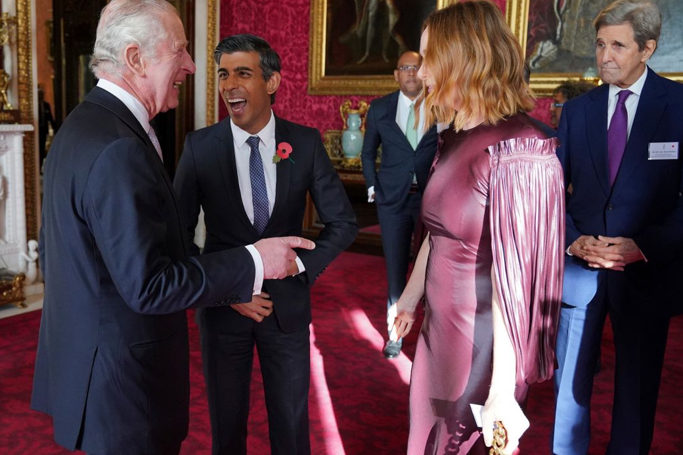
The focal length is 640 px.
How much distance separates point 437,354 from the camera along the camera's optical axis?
186cm

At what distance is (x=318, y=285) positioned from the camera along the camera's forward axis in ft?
20.9

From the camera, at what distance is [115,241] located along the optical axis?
4.93ft

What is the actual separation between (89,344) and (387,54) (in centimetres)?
681

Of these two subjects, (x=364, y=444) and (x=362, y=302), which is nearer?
(x=364, y=444)

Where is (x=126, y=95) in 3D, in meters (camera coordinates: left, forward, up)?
(0.57, 1.68, 0.35)

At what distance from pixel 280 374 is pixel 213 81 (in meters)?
6.88

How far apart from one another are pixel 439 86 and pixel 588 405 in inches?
61.1

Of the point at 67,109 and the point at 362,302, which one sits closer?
the point at 362,302

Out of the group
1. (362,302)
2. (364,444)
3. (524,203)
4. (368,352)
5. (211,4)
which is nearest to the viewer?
(524,203)

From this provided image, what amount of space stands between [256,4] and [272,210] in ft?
23.4

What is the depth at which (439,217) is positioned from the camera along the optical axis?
1.77 m

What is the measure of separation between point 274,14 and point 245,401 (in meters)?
7.23

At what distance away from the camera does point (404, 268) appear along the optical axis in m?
4.57

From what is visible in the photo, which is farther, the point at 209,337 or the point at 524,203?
the point at 209,337

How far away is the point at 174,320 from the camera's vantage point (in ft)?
5.87

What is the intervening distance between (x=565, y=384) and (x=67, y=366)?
6.12 ft

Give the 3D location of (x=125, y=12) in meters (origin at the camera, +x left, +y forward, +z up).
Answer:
(0.56, 1.64, 0.55)

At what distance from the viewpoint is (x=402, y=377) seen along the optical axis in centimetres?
406

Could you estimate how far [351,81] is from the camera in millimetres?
8143

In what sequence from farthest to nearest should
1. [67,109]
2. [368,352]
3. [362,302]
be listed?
1. [67,109]
2. [362,302]
3. [368,352]

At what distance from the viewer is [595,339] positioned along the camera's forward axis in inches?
99.8

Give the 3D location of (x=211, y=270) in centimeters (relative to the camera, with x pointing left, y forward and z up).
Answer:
(34, 166, -11)
